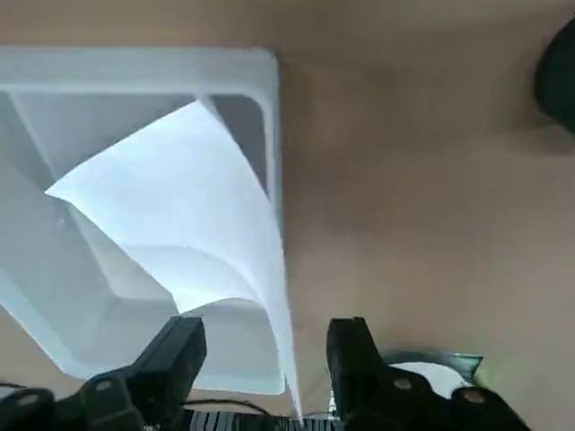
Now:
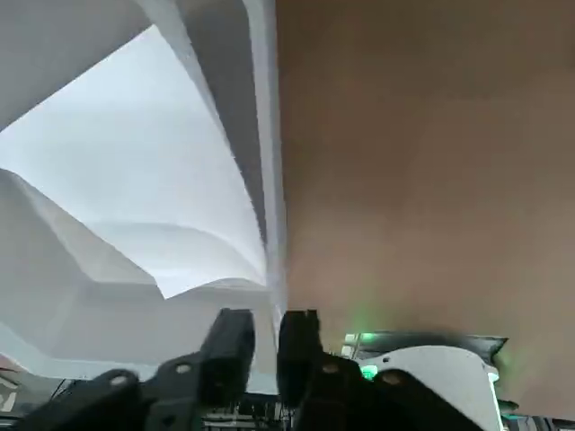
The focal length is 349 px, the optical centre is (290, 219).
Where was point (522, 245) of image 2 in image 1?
[482, 269]
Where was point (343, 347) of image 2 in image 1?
hidden
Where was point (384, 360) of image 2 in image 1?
hidden
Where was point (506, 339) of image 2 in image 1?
[481, 358]
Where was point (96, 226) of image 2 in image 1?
[129, 248]
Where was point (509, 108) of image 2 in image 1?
[456, 161]
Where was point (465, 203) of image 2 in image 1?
[431, 233]
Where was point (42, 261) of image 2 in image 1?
[81, 277]
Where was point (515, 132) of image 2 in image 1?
[462, 179]
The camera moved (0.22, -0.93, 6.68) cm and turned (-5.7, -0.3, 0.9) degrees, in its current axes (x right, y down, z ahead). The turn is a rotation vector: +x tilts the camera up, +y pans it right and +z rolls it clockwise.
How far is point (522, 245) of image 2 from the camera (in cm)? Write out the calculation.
Same point in image 1: (482, 269)
Lens distortion: small
Without the rotation = (482, 269) rotated by (5.7, 0.3, -0.9) degrees = (483, 231)
Shift in x = 483 − 522 = -39 px
Pixels from centre = 483 − 290 = 193 px
Depth = (focal length × move right − pixels from centre × move ahead) / shift = (349 × 0.22 − 193 × 6.68) / (-39) = (76.78 − 1289.24) / (-39) = -1212.46 / (-39) = 31.1 cm
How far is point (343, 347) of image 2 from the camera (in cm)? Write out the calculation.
Same point in image 1: hidden, so can't triangulate
Depth ≈ 47.2 cm
